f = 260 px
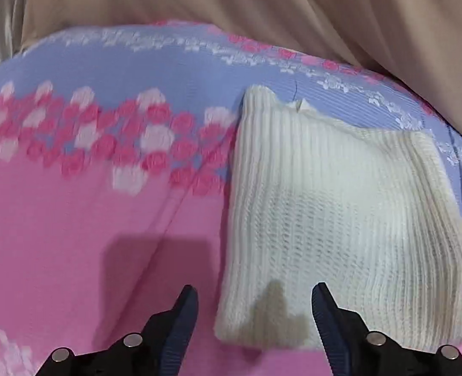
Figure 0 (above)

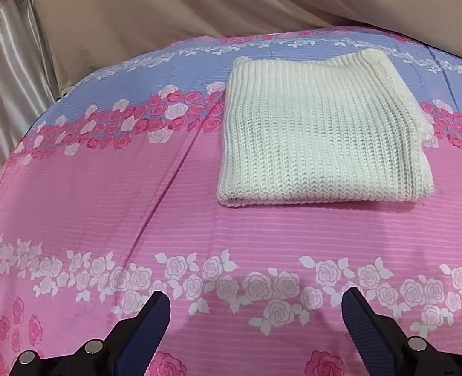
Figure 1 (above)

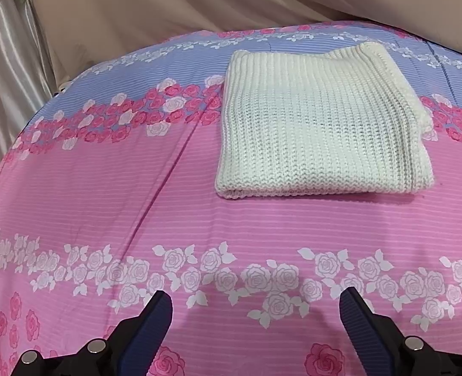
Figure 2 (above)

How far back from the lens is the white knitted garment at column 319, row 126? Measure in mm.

243mm

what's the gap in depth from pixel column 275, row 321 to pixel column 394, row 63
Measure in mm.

61mm

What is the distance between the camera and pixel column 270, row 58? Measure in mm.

306mm

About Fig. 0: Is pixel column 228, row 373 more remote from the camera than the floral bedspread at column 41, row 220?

no

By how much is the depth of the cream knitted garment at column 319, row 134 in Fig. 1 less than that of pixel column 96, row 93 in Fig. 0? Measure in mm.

54mm

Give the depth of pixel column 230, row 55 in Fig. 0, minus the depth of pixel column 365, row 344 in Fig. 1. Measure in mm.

285mm

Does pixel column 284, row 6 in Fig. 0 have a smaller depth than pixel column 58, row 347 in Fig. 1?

no

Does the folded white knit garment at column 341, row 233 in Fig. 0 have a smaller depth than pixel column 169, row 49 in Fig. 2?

yes

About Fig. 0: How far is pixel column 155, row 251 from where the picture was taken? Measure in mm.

211mm

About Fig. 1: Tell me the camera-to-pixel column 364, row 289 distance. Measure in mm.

196mm

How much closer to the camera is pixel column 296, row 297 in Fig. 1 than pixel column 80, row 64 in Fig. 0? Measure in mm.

119mm

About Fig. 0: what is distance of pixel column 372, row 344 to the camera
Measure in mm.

62mm

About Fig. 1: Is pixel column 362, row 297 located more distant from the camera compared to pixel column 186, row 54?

no

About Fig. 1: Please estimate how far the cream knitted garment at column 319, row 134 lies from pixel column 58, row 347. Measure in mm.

358mm

